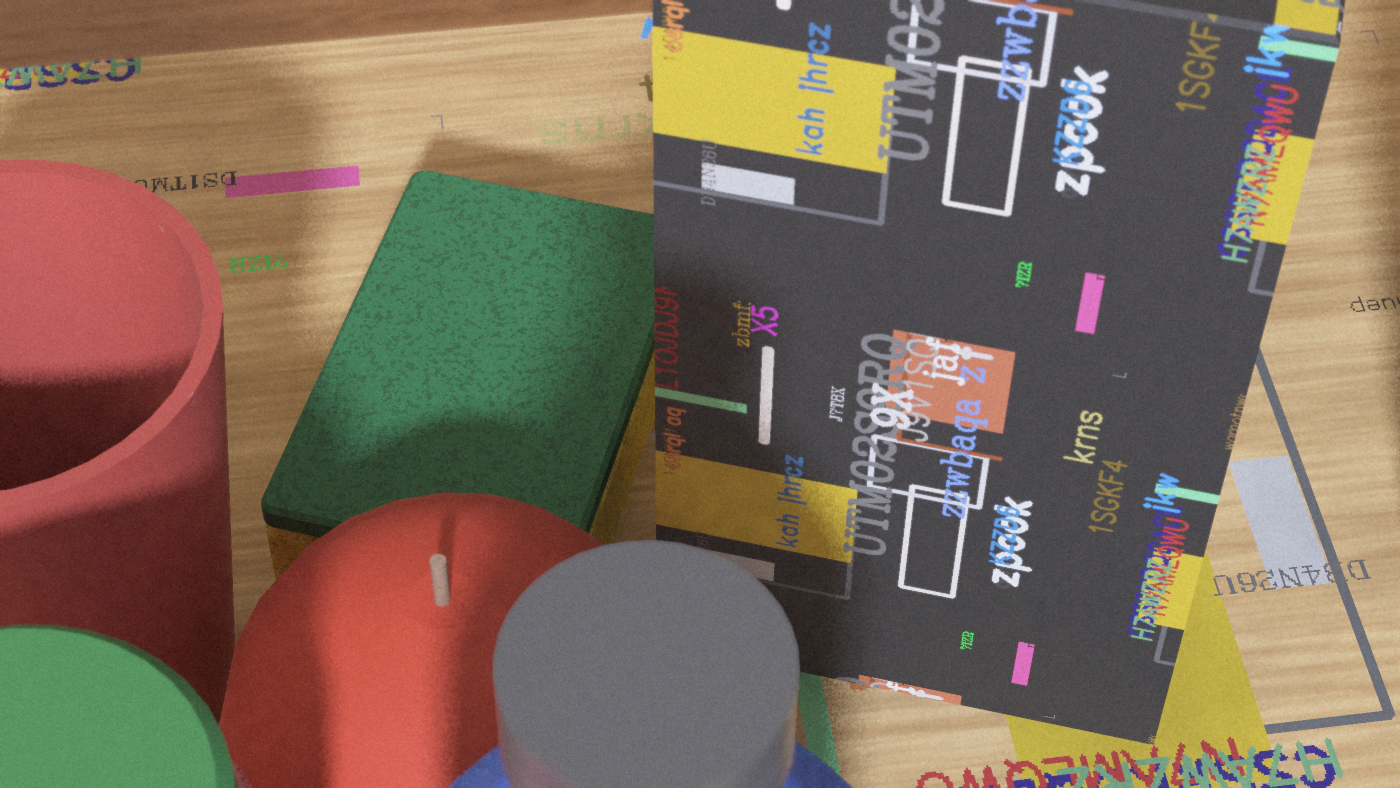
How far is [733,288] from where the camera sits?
399 mm

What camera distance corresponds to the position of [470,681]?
0.391 meters

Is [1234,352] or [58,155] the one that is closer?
[1234,352]

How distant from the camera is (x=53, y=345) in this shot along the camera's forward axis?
44.1 centimetres

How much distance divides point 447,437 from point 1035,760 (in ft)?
0.397

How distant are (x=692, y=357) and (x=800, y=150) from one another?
52mm

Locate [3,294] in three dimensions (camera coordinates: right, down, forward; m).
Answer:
(-0.116, -0.017, 0.432)

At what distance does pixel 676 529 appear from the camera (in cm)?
45.0

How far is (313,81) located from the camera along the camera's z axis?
0.574 m

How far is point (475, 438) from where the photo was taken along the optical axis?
0.473 metres

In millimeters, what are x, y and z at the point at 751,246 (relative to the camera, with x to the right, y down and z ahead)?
(8, -22, 391)

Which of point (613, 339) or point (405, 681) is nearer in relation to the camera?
point (405, 681)

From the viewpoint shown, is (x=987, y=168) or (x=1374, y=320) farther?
(x=1374, y=320)

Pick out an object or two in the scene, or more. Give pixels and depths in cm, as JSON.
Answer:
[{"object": "sponge", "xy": [481, 365], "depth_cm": 48.5}]

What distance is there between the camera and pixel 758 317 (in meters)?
0.402

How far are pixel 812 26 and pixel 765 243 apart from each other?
0.045 metres

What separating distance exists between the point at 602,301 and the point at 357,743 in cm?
13.1

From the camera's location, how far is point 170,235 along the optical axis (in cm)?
40.8
